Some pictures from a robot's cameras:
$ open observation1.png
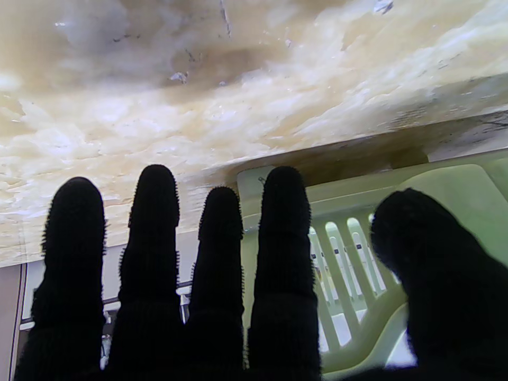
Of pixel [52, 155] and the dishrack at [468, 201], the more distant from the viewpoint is the dishrack at [468, 201].
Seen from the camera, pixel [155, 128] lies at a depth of 19cm.
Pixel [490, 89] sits 26cm from the camera.
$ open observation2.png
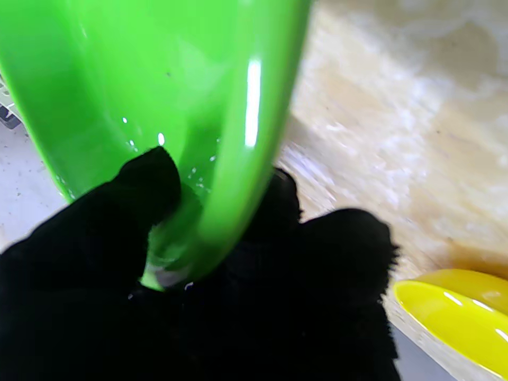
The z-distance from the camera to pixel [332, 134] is 26cm.
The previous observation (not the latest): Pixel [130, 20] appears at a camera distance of 11cm.
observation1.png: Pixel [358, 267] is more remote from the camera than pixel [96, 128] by 9cm.
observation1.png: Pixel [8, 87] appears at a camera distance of 12cm.
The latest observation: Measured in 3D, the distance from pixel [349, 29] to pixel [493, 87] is 8cm.
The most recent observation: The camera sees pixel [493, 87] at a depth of 15cm.
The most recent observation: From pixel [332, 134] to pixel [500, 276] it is 18cm.
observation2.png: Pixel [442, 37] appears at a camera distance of 15cm.
